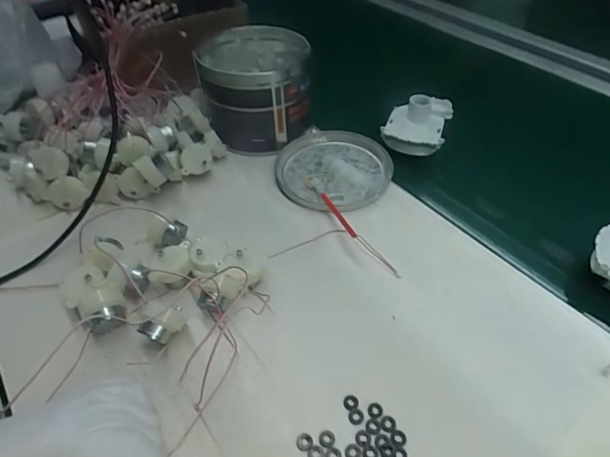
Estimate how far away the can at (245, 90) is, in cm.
50.3
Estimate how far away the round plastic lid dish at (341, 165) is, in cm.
46.8
